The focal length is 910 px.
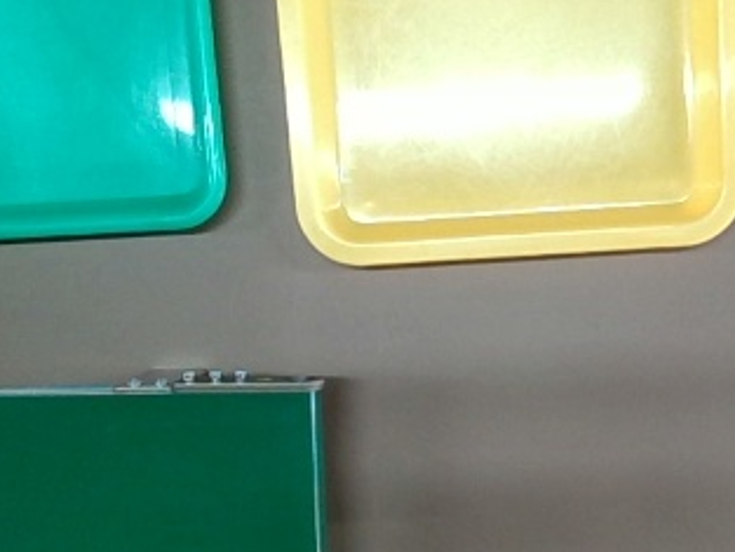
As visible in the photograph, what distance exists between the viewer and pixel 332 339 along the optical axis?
577mm

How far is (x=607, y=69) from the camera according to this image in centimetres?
54.3

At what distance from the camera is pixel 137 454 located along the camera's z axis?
0.530 metres

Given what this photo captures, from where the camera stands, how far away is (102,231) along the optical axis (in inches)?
22.51

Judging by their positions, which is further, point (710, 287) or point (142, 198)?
point (142, 198)

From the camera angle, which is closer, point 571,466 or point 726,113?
point 726,113

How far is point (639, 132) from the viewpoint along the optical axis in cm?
54.3

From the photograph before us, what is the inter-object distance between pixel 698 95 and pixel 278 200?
0.864ft

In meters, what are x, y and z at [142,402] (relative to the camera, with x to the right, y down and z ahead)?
(-0.124, 0.071, 0.527)

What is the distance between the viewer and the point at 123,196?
0.589m

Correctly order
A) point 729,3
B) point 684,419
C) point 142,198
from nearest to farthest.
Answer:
point 729,3 < point 684,419 < point 142,198

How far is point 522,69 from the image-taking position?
55.1 centimetres

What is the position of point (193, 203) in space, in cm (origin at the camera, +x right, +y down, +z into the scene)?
(-10.1, -4.2, 56.5)

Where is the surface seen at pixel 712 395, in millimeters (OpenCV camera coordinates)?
(216, 75, 544)

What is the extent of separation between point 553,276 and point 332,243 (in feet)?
0.444

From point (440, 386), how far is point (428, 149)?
147 mm

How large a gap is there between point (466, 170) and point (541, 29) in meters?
0.095

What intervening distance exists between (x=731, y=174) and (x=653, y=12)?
108 millimetres

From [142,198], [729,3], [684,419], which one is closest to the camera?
[729,3]

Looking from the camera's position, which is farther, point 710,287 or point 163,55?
point 163,55

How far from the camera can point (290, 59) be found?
554mm

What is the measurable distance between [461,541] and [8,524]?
0.870 ft

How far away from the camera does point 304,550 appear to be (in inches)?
20.57
